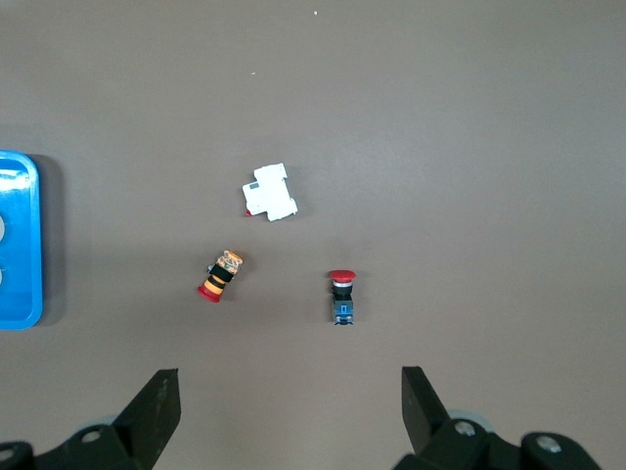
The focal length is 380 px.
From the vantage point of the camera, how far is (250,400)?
0.61m

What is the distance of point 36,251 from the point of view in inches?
21.50

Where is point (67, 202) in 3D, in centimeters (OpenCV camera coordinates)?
(-37.9, -5.2, 57.2)

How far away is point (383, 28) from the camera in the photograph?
0.56m

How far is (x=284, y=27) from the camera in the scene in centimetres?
55.6

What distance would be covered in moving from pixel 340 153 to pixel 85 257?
0.42m

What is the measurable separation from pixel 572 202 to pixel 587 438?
398mm

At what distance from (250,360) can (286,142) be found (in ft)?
1.14

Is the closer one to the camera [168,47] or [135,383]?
[168,47]

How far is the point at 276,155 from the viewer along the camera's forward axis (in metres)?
0.57

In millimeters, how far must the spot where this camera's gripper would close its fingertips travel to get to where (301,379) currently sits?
477

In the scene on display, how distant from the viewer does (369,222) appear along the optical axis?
23.09 inches

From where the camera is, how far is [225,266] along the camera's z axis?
56.1 cm

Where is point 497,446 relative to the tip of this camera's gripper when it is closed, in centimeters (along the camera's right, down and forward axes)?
(6.0, -0.3, -6.2)

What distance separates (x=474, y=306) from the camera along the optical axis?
1.982ft

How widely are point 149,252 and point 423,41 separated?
1.719ft

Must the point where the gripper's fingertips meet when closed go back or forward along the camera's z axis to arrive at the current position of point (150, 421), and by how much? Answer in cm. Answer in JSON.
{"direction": "back", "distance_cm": 4.1}

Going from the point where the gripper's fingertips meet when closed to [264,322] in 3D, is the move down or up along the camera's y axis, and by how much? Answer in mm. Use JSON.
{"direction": "down", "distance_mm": 76}

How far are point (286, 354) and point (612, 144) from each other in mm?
609

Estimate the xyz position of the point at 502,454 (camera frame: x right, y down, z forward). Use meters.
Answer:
(0.050, 0.058, 0.099)

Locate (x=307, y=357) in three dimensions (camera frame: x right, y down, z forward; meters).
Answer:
(-0.012, 0.194, 0.606)

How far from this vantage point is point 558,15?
0.56m

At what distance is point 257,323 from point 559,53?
24.48 inches
